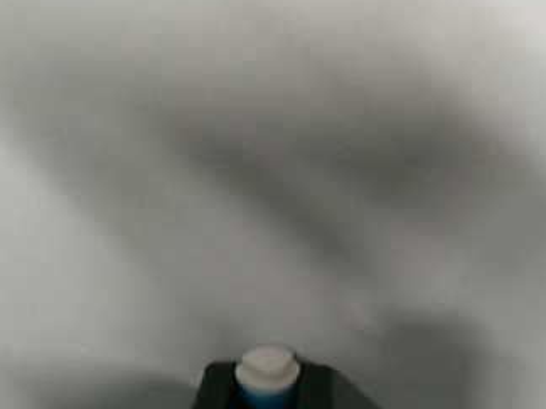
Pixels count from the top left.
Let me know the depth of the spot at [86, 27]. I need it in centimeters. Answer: around 14.6cm
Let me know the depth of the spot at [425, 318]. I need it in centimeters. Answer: around 15.3cm
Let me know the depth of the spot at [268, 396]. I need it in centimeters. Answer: around 14.5cm
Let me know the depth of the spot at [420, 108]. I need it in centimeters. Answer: around 14.1cm
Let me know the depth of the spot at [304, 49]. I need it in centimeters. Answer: around 14.1cm
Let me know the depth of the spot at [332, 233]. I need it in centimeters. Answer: around 15.1cm
